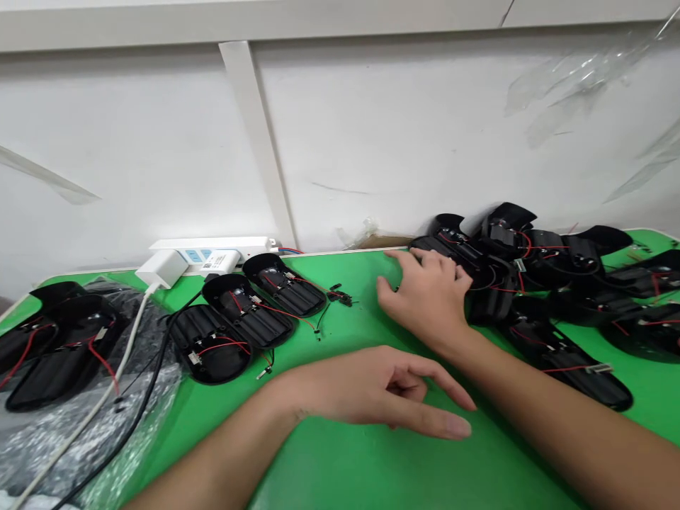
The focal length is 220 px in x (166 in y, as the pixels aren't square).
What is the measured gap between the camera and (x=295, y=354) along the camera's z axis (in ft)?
0.87

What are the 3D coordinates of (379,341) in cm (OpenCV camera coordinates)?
(4.9, 14.4, 28.7)

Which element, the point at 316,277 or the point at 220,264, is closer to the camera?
the point at 220,264

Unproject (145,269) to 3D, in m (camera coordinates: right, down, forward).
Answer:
(-0.268, 0.026, 0.291)

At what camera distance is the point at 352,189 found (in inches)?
13.09

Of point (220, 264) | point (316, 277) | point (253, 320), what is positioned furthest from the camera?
point (316, 277)

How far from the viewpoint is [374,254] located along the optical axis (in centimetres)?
39.2

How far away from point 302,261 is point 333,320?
0.14 meters

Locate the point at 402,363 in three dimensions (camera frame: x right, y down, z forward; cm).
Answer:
(5.3, 12.4, 19.7)

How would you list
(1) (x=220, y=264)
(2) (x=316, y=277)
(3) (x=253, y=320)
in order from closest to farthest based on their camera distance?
(3) (x=253, y=320) → (1) (x=220, y=264) → (2) (x=316, y=277)

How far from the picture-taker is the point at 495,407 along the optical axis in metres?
0.21

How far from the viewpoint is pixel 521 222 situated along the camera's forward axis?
1.312ft

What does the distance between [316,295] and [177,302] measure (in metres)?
0.21

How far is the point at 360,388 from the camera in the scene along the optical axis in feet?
0.53

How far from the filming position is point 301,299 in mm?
293

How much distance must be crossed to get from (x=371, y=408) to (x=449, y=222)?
379 millimetres

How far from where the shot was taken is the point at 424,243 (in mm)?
374

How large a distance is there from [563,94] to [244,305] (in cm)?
50.5

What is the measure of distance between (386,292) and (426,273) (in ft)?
0.18

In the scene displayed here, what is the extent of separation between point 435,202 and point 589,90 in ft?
0.70

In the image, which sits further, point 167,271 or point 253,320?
point 167,271

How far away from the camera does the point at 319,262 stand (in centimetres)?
38.0
